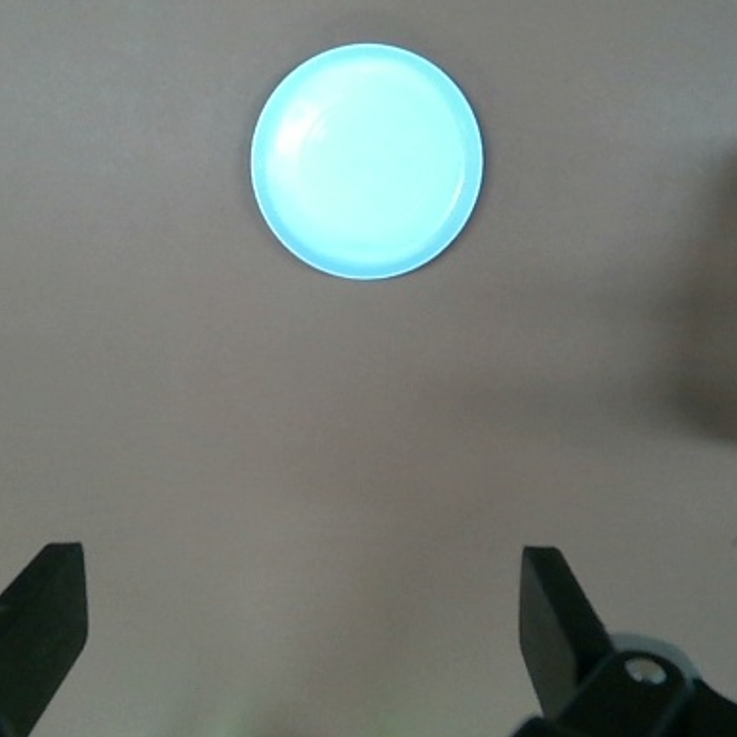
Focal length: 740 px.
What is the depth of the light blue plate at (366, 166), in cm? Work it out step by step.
True size ≈ 18.5 cm
Edge pixels: (366, 44), (366, 278)
Size in the image = 278 − 44 = 234 px
Distance = focal length × true size ÷ size in the image = 740 × 18.5 ÷ 234 = 58.5 cm
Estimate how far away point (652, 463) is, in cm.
63.6
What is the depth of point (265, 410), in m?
0.648
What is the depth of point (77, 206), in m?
0.627
